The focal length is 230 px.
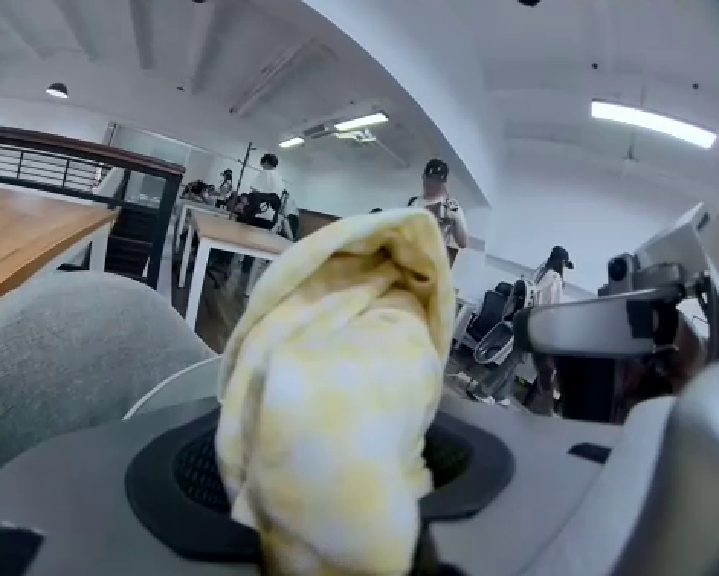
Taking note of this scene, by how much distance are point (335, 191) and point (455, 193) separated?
2.83 m

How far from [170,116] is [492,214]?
23.383 feet

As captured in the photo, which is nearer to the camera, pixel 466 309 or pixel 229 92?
pixel 466 309

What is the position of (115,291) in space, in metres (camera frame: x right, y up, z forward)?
(-0.284, -0.005, 0.182)

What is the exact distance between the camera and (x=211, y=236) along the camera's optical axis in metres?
0.89

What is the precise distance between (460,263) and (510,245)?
31.25 inches

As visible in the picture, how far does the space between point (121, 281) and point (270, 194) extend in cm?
228.4

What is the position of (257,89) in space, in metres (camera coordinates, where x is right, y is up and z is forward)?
(-1.822, 3.851, 3.296)

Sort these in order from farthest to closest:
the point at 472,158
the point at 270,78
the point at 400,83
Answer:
the point at 270,78 → the point at 472,158 → the point at 400,83

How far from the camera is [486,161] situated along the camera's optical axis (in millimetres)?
2595

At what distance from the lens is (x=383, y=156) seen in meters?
4.44

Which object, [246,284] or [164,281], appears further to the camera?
[246,284]

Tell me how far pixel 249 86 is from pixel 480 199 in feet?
15.89

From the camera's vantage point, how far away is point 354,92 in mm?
3215

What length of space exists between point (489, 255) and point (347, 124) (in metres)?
3.14

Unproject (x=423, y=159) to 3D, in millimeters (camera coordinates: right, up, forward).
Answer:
(1234, 2343, 3928)

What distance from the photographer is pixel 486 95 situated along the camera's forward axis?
215.4 cm

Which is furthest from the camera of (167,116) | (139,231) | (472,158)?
(167,116)

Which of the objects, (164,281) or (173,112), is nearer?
(164,281)

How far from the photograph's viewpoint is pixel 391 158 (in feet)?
14.22

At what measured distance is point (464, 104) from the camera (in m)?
1.95

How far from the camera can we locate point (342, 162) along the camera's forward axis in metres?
5.07

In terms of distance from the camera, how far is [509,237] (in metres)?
3.06
